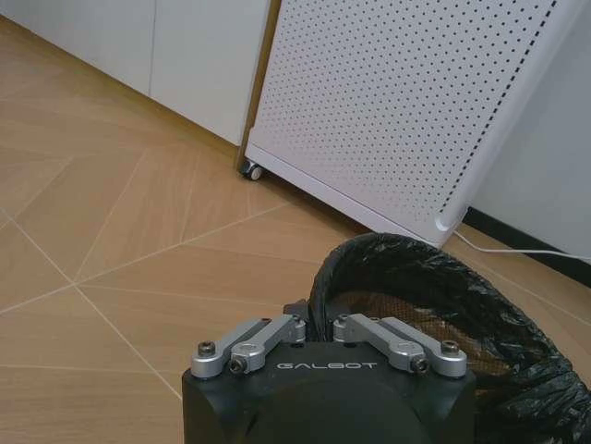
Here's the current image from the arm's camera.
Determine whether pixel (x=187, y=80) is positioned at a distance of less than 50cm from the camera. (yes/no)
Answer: no
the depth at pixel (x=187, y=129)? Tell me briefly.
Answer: The depth is 121.4cm.
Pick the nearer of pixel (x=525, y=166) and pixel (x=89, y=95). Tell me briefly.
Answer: That's pixel (x=525, y=166).
